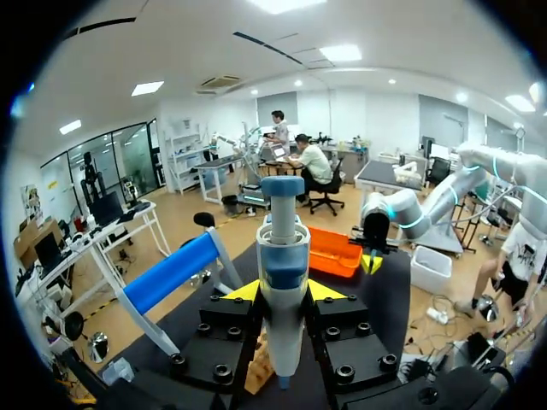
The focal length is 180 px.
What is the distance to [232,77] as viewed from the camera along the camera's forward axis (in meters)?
3.015

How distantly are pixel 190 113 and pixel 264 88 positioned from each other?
218.3 cm

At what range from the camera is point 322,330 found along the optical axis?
2.70 inches

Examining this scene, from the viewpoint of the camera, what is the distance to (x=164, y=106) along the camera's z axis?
325.2 cm

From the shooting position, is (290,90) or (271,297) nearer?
(271,297)

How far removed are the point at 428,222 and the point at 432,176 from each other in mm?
3604

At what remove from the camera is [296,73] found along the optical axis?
120.06 inches

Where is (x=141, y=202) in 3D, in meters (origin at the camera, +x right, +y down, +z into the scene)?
(-1.539, -0.116, 1.549)

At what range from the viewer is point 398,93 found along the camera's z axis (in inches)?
130.97

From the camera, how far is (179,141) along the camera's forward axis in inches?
154.34

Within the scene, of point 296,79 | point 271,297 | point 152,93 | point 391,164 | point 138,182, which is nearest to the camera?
point 271,297

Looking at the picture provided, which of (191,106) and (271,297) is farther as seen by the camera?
(191,106)

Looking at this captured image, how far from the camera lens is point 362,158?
3.781 m

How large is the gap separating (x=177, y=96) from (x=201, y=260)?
504.8cm

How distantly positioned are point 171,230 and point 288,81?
4.249m

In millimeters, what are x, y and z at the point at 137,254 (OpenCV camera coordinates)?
(-2045, 586, 1910)

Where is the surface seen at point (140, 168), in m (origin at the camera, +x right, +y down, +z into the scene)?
(-4.354, -1.381, 4.211)

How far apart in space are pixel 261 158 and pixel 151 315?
3.073 metres

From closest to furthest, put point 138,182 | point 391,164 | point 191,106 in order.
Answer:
point 391,164
point 191,106
point 138,182

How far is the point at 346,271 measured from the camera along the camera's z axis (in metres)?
0.584

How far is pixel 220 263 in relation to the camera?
1.819 m

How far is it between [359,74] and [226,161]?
11.147 feet

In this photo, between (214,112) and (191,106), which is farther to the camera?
(214,112)
